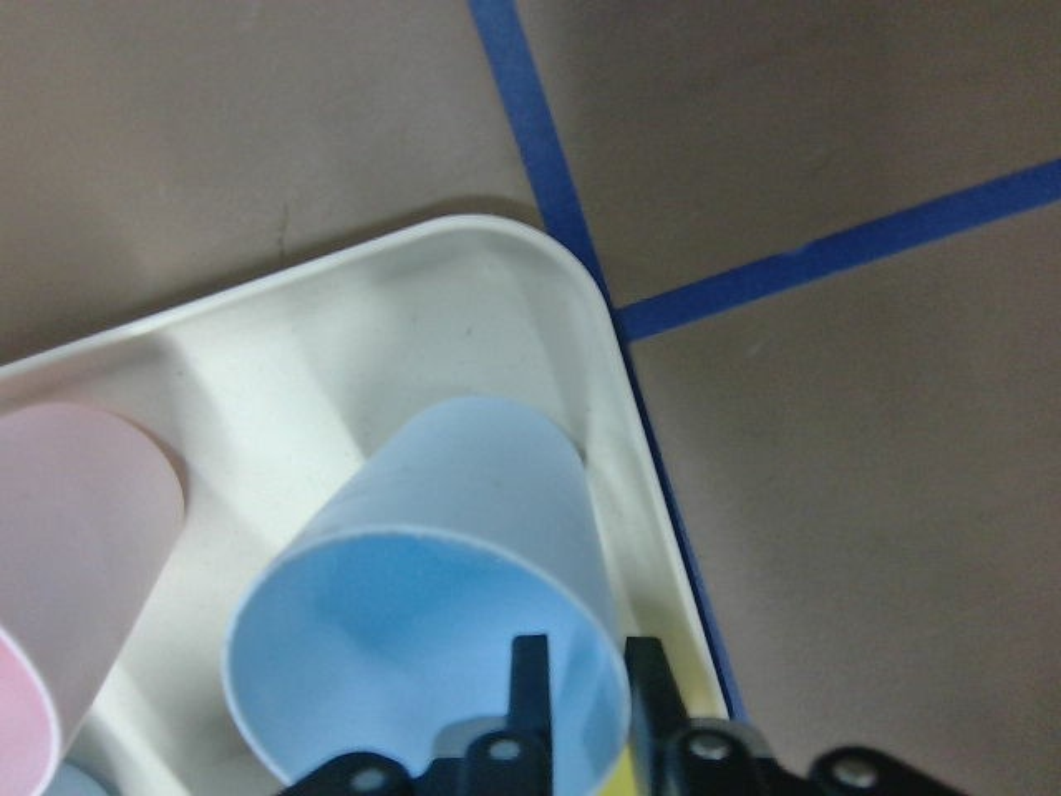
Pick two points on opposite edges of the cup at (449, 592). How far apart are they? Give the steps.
Physical size ≈ 6.7 cm
Edges: (256, 583), (611, 600)
Size in the image = √((611 − 256)² + (600 − 583)²) = 355 px
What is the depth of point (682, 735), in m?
0.11
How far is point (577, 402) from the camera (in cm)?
20.9
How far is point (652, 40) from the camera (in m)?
0.18
